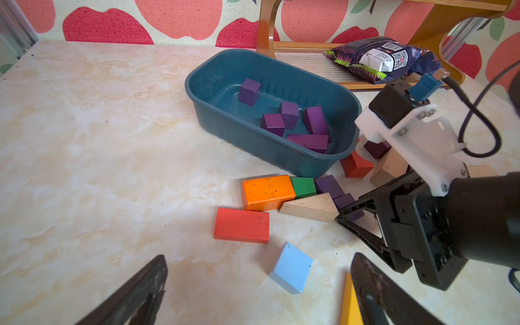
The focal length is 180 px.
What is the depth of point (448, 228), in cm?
13.1
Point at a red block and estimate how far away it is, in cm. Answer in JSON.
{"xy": [239, 225], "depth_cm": 19.8}
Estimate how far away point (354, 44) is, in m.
0.437
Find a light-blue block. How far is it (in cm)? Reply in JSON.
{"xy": [291, 269], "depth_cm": 16.9}
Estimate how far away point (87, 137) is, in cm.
25.5
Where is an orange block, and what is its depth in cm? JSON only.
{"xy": [266, 193], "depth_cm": 20.9}
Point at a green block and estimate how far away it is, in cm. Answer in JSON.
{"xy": [304, 186], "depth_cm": 23.6}
